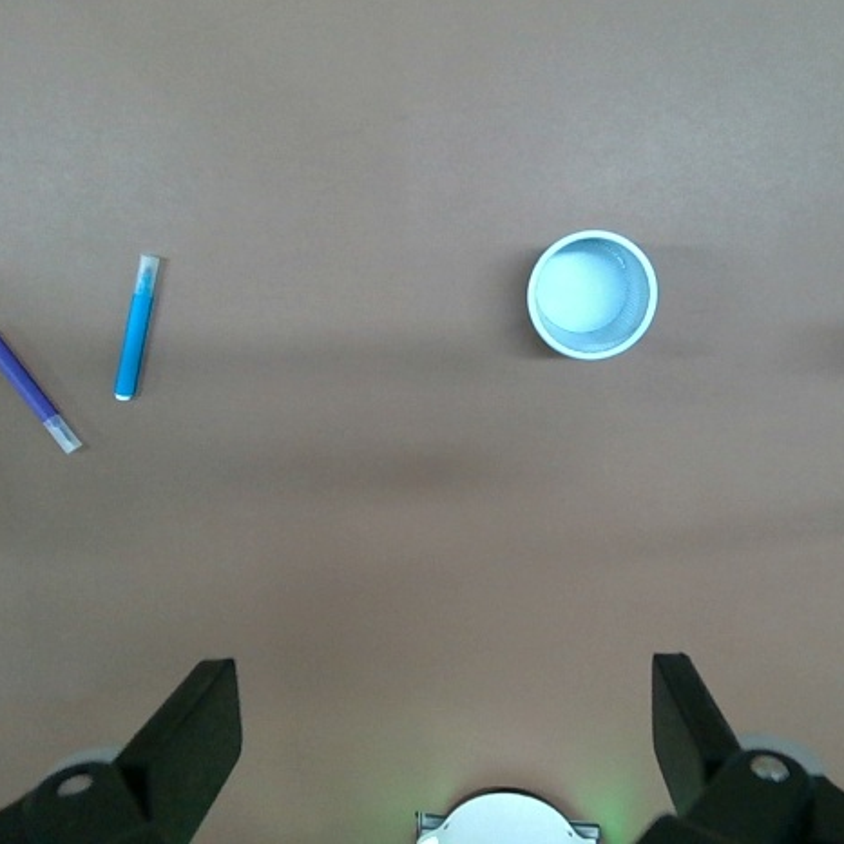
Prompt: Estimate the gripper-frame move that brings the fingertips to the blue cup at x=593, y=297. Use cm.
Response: You'd move 9.7 centimeters right, 10.5 centimeters up and 42.6 centimeters forward.

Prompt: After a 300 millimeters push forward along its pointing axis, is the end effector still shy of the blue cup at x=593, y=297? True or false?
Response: true

